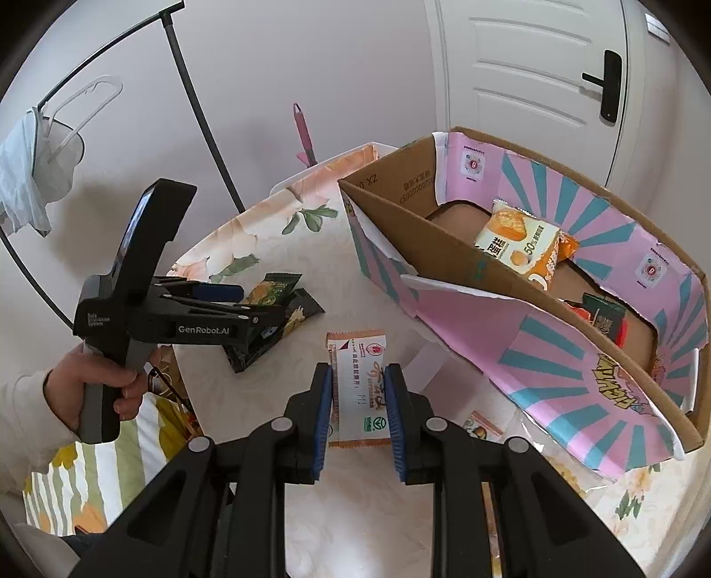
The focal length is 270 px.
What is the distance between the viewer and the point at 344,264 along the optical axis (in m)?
0.283

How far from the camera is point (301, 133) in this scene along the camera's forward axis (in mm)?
515

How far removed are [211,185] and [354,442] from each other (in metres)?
0.807

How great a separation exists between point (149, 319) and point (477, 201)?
33.1 centimetres

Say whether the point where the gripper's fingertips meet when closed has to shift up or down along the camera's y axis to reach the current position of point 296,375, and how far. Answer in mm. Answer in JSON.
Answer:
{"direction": "down", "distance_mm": 23}

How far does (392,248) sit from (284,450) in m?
0.137

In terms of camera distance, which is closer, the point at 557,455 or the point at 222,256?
the point at 557,455

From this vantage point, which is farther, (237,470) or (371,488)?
(371,488)

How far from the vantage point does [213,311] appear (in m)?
0.162

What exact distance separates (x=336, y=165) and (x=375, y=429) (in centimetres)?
37.9

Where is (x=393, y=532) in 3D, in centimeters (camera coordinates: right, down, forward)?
(2.4, 15.0, 13.0)

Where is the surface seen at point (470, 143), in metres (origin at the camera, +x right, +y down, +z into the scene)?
(0.124, -0.174, 0.240)

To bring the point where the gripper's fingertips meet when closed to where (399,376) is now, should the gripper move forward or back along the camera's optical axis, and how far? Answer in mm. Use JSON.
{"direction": "back", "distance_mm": 26}

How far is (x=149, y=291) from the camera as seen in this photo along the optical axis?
0.471 ft

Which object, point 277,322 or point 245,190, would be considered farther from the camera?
point 245,190

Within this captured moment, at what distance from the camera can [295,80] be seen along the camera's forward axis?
0.603m

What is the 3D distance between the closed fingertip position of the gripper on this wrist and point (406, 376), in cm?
4.7

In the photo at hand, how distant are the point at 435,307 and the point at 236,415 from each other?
0.181m

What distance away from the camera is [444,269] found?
0.155 metres

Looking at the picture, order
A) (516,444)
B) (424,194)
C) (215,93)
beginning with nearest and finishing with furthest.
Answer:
(516,444) → (424,194) → (215,93)

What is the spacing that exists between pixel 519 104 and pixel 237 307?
114.8 cm

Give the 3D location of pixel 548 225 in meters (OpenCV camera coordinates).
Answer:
(0.173, -0.071, 0.194)

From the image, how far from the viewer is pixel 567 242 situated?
195 mm

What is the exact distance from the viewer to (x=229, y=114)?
0.563 metres

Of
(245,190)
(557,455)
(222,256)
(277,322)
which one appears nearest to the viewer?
(557,455)

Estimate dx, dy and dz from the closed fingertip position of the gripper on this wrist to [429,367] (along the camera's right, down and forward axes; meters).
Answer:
(0.046, 0.004, 0.037)

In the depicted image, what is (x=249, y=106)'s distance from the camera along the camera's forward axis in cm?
58.2
